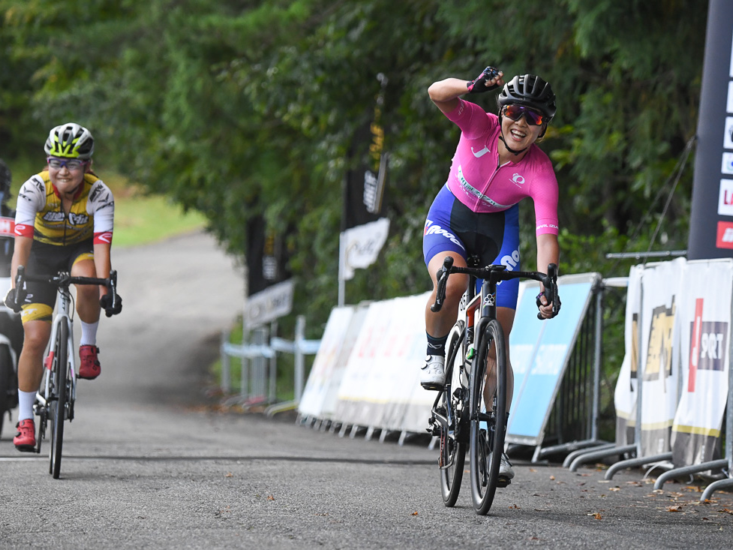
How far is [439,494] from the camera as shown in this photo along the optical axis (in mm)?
13804

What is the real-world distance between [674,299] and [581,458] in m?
1.73

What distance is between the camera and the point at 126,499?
1239 centimetres

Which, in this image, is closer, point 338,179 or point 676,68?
point 676,68

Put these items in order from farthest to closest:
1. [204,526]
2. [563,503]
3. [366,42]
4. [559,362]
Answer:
[366,42] → [559,362] → [563,503] → [204,526]

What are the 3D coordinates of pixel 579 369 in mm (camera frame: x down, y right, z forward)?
(783, 1765, 19574)

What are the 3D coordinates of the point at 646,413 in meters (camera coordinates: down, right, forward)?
(1.01, 2.04, 17.23)

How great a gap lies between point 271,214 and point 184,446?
28.7 meters

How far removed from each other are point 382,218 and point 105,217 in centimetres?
1842

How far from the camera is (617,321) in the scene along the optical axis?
74.9ft

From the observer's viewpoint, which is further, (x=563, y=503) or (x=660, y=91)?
(x=660, y=91)

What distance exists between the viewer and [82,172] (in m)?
15.9

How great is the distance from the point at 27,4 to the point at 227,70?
1301cm

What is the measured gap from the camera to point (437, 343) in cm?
1300

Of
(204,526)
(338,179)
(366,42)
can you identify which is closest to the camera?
(204,526)

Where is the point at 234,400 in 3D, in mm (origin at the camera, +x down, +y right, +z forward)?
(2611, -2752, 49257)

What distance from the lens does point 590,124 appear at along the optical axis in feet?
85.2

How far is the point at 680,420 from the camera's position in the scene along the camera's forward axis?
16.1 metres

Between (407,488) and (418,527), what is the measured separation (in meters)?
3.60

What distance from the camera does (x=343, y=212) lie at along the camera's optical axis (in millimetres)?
36938

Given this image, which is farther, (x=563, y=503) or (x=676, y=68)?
(x=676, y=68)

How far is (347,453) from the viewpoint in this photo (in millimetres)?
20797

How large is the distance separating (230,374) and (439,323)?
4913 centimetres
